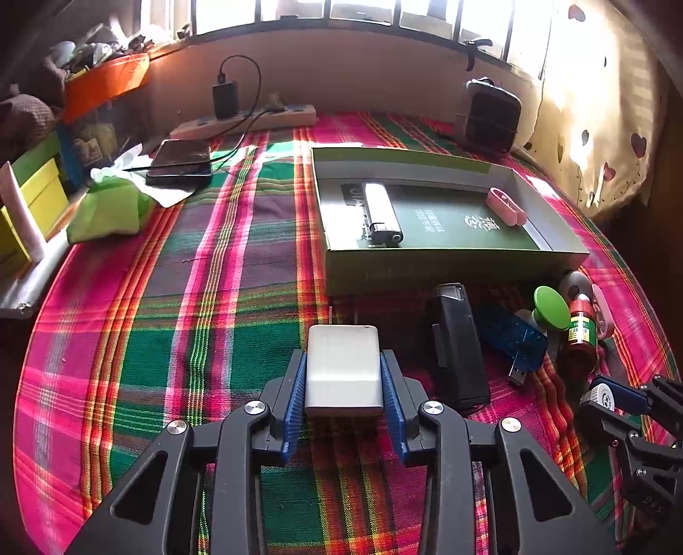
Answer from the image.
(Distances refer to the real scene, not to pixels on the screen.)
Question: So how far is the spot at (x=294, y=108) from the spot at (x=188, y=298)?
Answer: 39.5 cm

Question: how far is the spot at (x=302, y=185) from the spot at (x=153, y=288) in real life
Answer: 16.0 cm

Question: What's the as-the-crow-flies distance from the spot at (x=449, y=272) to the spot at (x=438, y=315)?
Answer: 3.6 cm

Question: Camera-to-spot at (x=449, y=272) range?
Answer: 14.9 cm

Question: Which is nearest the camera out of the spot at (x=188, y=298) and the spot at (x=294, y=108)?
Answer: the spot at (x=188, y=298)

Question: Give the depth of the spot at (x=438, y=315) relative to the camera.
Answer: 12.7 cm

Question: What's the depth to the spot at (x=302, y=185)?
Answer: 23.5 cm

